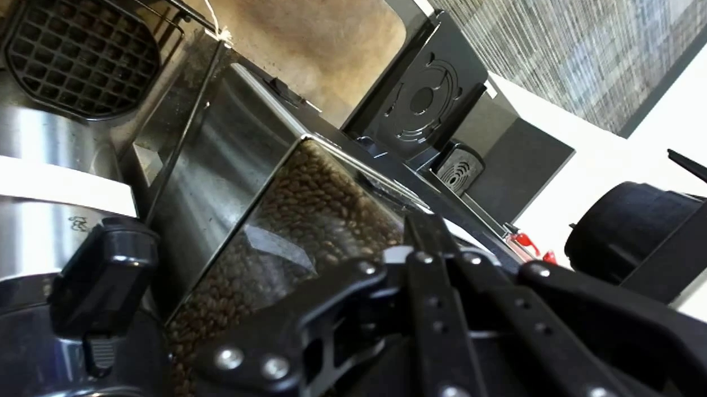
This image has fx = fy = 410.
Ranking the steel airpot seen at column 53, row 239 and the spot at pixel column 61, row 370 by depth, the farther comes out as the steel airpot seen at column 53, row 239.
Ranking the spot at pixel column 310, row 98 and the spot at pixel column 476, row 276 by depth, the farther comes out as the spot at pixel column 310, row 98.
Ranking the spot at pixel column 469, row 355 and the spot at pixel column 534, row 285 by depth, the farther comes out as the spot at pixel column 534, row 285.
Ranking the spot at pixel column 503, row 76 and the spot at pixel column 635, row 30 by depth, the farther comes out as the spot at pixel column 635, row 30.
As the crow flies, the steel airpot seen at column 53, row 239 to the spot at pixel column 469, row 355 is 276mm.
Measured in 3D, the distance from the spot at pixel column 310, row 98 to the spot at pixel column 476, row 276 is 530mm.
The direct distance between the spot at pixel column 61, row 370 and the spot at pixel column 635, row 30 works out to 3362mm.
